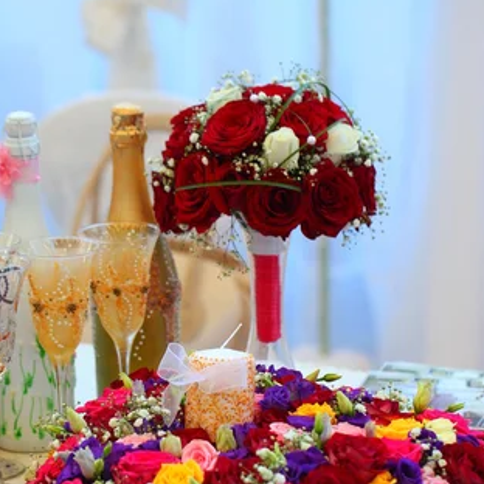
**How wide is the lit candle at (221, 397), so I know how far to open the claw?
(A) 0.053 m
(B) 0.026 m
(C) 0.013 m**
A

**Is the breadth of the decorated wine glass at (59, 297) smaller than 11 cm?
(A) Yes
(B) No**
A

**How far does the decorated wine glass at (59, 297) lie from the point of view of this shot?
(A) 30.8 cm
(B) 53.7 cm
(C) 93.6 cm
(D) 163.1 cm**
D

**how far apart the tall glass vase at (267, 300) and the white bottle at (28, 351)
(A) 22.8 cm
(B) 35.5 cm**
A

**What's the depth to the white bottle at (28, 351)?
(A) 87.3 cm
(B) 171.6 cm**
B

